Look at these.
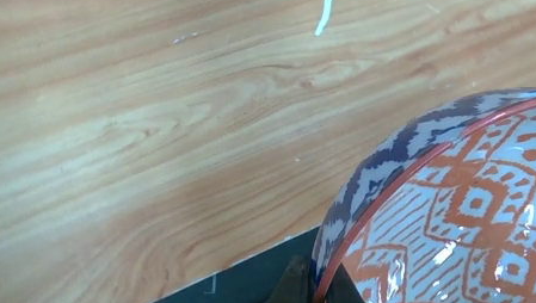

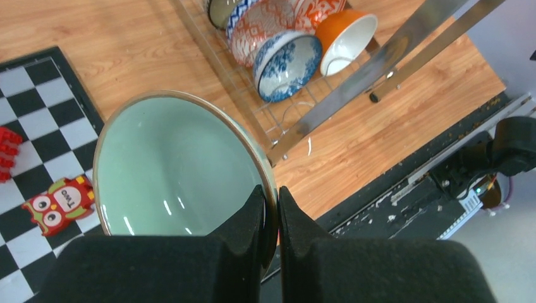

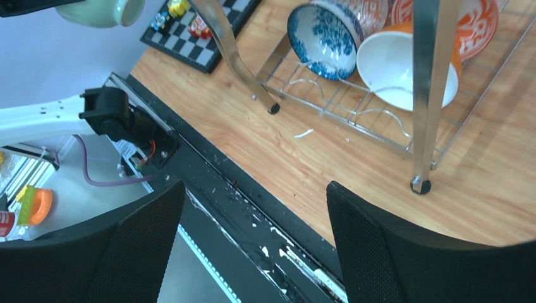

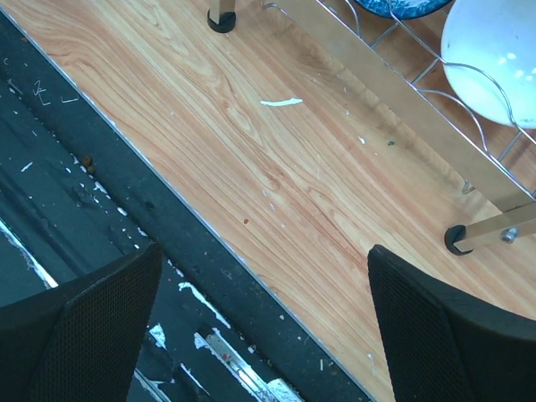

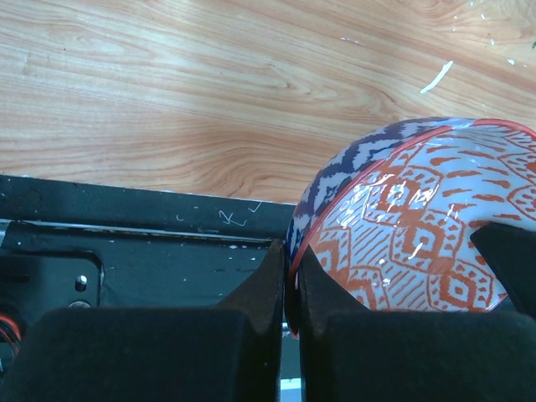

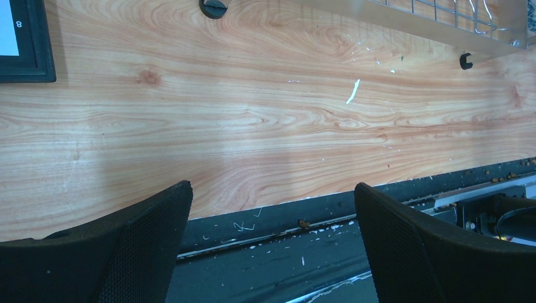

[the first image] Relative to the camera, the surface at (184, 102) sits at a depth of 27 cm.
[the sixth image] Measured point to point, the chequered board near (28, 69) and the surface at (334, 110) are 25 cm apart.
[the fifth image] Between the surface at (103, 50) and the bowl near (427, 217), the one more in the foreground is the bowl near (427, 217).
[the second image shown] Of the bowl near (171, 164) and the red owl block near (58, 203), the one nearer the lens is the bowl.
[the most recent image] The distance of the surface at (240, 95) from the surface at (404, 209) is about 18 cm.
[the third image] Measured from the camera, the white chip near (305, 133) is 44 cm away.
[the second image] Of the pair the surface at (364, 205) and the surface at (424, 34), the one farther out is the surface at (364, 205).
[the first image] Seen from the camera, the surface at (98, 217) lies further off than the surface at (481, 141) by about 11 cm.
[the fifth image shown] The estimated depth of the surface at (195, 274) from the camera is 26 cm.
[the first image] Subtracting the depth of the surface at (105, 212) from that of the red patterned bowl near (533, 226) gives -10 cm.
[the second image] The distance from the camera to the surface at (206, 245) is 3 cm.
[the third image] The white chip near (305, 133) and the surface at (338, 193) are 32 cm apart.
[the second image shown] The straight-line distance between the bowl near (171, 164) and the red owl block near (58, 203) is 25 cm.
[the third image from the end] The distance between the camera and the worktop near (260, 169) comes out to 29 cm.
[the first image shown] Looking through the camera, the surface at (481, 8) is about 31 cm away.
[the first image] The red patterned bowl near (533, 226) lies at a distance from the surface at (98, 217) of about 20 cm.
